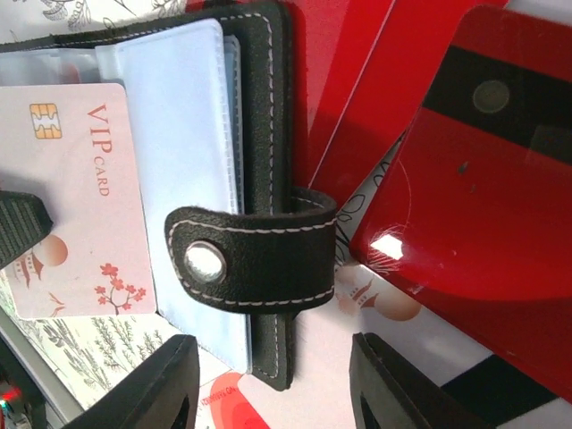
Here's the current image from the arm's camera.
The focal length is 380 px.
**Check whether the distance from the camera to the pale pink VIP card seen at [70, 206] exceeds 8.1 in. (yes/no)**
no

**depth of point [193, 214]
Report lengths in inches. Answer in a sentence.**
The estimated depth of point [193, 214] from the camera is 2.9 in.

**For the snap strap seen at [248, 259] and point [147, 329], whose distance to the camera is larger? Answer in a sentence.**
Comparing the snap strap seen at [248, 259] with point [147, 329], the object at greater depth is point [147, 329].

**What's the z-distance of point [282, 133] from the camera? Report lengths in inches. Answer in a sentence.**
From where the picture was taken, point [282, 133] is about 3.5 in away.

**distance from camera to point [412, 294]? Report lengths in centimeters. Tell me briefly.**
The camera sees point [412, 294] at a depth of 8.5 cm.

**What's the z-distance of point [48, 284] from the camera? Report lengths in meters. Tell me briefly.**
The camera is separated from point [48, 284] by 0.140 m.

